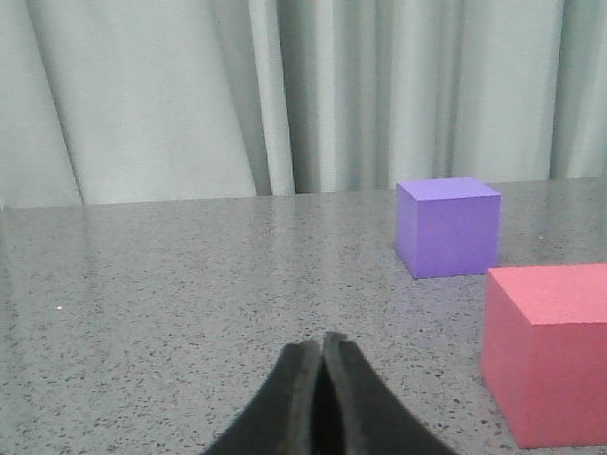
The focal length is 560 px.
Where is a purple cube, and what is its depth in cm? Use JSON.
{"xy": [448, 217], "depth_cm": 39.7}
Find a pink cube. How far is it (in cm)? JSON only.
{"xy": [581, 345], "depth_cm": 22.2}
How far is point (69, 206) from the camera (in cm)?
64.5
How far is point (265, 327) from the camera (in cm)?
34.9
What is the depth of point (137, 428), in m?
0.26
